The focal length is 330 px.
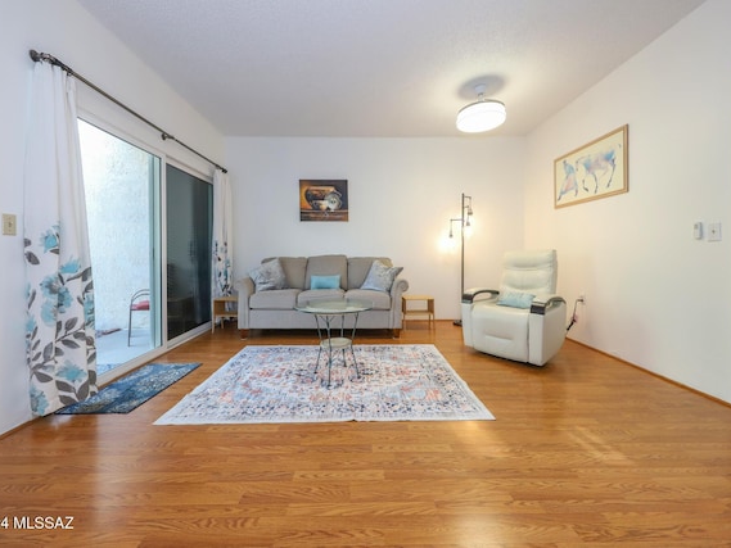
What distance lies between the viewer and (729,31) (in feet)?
6.60

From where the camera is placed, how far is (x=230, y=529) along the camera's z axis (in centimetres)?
115

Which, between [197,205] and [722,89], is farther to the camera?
[197,205]

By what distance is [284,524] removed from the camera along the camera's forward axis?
1.17 meters

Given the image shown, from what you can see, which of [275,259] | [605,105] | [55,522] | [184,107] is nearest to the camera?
[55,522]

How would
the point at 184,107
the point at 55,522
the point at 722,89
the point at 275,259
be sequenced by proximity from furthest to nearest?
the point at 275,259, the point at 184,107, the point at 722,89, the point at 55,522

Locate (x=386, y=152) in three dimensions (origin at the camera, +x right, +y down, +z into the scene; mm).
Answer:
(308, -1797, 4802)

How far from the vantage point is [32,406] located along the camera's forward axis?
190cm

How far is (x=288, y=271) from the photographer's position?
4549 millimetres

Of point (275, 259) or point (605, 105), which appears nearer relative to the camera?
point (605, 105)

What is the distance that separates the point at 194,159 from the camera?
3922 millimetres

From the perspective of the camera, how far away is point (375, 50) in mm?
2696

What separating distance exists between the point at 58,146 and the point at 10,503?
183 cm

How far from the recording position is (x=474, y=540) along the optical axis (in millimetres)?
1087

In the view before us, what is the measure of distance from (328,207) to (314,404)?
3.26m

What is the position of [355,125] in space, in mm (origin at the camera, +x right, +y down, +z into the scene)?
(-131, -1965, 4308)

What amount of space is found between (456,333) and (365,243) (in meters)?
1.83

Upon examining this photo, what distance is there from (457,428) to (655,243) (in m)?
2.27

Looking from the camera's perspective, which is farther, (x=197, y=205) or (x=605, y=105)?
(x=197, y=205)

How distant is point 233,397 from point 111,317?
238 cm

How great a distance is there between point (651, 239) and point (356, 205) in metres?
3.40

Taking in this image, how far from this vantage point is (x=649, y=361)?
104 inches

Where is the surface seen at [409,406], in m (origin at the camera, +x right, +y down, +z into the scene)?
(0.28, 0.84, 2.07)
